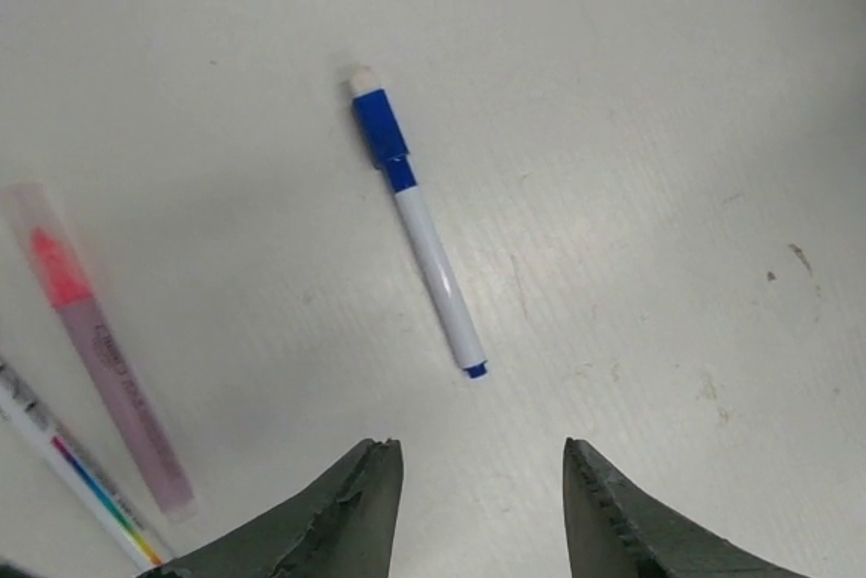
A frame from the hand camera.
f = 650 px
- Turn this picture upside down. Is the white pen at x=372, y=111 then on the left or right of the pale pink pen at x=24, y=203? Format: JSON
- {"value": "left"}
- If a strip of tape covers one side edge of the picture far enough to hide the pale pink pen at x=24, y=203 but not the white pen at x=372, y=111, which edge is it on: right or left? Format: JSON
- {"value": "left"}
